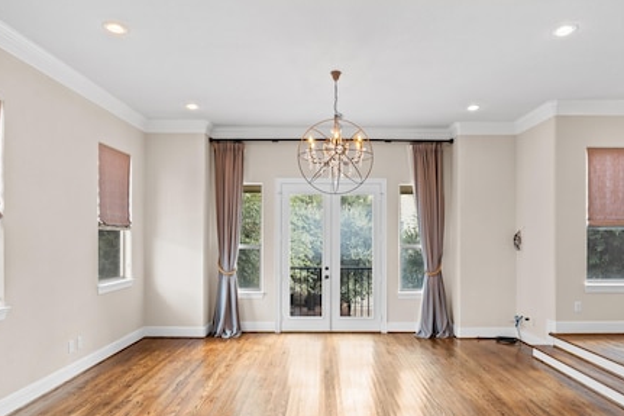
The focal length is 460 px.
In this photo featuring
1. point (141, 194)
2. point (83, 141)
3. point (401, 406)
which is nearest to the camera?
point (401, 406)

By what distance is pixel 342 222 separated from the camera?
652 centimetres

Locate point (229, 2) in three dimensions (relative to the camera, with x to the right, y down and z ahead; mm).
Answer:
(-532, -1330, 3081)

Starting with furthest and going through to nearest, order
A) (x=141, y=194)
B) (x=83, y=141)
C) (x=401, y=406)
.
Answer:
1. (x=141, y=194)
2. (x=83, y=141)
3. (x=401, y=406)

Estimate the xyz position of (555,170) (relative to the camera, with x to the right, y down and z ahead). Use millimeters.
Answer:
(2813, -428, 5216)

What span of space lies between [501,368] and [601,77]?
3048 mm

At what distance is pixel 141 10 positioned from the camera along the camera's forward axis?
3.24 meters

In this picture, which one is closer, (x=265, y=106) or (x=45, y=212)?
(x=45, y=212)

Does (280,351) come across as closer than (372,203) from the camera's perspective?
Yes

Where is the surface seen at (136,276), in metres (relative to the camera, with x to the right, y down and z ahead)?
(-2.25, 0.89, 5.95)

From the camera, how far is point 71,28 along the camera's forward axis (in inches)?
139

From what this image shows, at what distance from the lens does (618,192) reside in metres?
5.25

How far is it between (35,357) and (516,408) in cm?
397

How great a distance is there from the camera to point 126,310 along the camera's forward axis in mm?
5647

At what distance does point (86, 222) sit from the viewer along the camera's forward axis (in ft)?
15.6

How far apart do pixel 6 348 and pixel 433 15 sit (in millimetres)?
3969

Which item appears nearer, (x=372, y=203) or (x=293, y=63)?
(x=293, y=63)

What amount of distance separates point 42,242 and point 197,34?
221cm

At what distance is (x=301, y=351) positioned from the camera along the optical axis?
5396mm

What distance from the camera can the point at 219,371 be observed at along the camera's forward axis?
4572 millimetres

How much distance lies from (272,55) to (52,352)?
10.6ft

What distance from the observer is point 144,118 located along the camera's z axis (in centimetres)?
614

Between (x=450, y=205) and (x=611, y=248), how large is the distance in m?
2.01
